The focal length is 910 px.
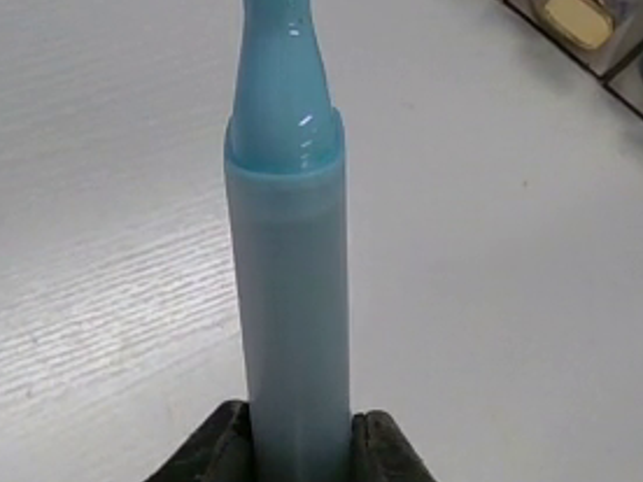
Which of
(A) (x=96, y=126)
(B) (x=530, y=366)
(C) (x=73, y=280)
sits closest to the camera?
(C) (x=73, y=280)

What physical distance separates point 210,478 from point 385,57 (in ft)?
1.35

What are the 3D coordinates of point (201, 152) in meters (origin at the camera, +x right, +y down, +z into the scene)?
(-0.055, -0.040, 0.427)

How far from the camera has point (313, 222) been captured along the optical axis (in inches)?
4.25

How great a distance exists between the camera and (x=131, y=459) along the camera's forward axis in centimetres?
35.4

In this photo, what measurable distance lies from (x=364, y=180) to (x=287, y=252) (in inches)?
13.75

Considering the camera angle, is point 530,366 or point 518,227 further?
point 518,227

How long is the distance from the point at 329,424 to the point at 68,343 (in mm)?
263

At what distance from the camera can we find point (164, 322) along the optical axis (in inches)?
15.12

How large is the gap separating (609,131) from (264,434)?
1.502ft

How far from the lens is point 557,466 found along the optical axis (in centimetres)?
42.7

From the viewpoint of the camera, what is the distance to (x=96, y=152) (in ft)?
1.33

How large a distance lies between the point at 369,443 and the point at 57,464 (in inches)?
9.94

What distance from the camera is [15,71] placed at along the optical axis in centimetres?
40.9

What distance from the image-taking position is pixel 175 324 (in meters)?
0.39

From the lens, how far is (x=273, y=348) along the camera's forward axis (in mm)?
116

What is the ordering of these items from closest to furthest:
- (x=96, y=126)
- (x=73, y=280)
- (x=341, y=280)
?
(x=341, y=280), (x=73, y=280), (x=96, y=126)

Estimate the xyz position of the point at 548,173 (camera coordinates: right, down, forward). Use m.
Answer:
(0.126, -0.037, 0.507)

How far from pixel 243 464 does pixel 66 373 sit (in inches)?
10.42

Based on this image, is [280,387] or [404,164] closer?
[280,387]

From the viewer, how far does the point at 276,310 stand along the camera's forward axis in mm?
113

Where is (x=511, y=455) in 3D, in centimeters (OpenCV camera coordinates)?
(9.0, 10.1, 42.1)

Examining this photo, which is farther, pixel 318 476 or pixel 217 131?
pixel 217 131
